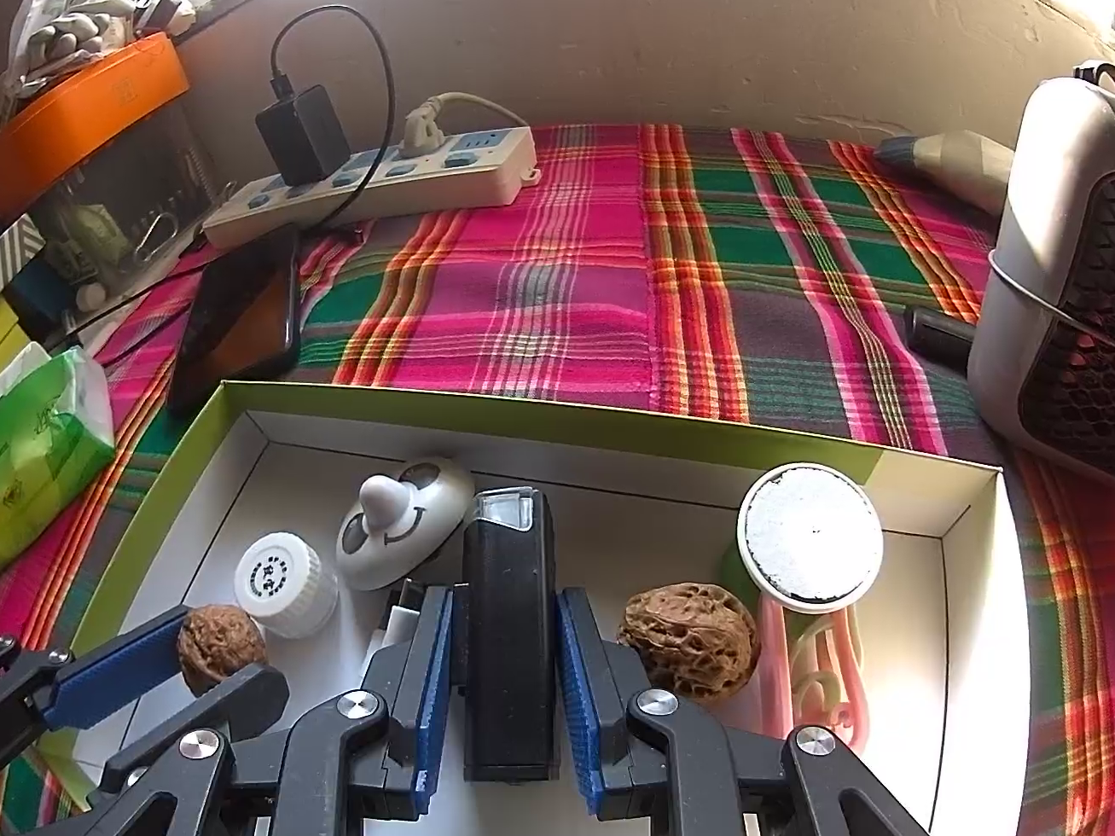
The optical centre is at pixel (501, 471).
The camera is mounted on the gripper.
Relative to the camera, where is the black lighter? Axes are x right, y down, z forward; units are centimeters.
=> (0.2, 1.5, 11.6)
